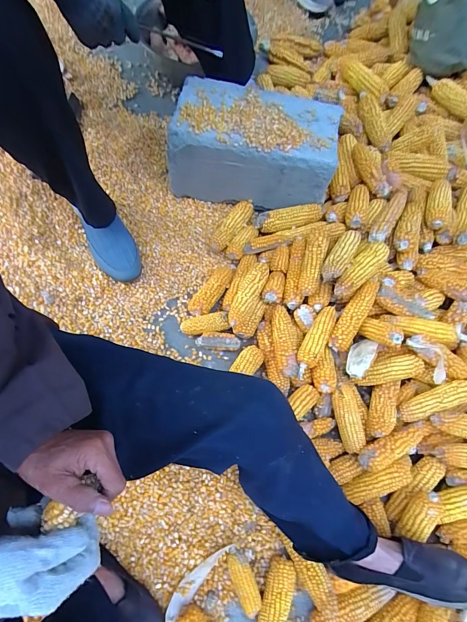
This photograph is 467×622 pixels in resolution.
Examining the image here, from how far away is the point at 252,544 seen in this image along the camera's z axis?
600 mm

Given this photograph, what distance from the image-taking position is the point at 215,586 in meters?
0.552

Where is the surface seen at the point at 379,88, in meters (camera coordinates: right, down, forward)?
(0.437, -0.667, 1.165)

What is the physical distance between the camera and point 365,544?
503mm

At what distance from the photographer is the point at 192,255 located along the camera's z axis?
87.5 centimetres

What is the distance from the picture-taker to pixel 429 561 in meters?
0.530

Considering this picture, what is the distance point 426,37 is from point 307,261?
35.95 inches

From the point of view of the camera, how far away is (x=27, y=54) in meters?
0.473

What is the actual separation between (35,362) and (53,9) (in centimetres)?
129.5

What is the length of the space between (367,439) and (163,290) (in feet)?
1.857

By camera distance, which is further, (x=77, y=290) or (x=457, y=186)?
(x=457, y=186)

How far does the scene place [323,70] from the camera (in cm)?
139.6

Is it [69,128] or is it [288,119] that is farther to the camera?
[288,119]

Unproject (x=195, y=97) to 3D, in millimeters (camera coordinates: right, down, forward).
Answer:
(-98, -501, 868)

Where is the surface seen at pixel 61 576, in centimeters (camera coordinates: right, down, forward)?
(-14.0, 21.7, 23.7)

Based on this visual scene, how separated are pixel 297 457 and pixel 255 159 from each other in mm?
675

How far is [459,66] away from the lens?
1192 mm

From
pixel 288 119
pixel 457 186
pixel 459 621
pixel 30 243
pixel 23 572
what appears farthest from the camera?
pixel 457 186

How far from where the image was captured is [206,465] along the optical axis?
1.373 ft

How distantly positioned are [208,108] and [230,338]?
0.535m

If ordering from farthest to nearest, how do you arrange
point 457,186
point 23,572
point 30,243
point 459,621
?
point 457,186, point 30,243, point 459,621, point 23,572

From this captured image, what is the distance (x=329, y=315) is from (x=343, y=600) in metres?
0.542

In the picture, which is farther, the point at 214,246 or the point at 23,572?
the point at 214,246
